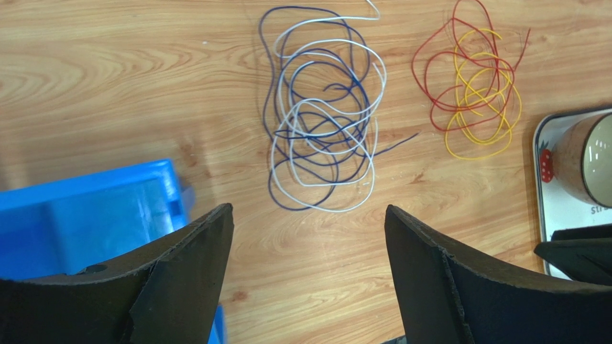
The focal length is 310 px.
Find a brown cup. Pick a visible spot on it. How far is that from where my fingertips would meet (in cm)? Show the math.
Where the fingertips would meet: pixel (308, 214), depth ≈ 14.9 cm
Brown cup: pixel (583, 148), depth ≈ 39.1 cm
Forward = object depth - fingertip depth = 39.1 - 14.9 = 24.2 cm
Right of the fingertips ≈ 34.9 cm
Down from the fingertips ≈ -5.2 cm
Distance = sqrt(forward^2 + right^2 + down^2) = sqrt(24.2^2 + 34.9^2 + (-5.2)^2) = 42.8 cm
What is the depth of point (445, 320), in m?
0.083
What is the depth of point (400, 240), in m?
0.125
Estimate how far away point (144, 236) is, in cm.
31.9
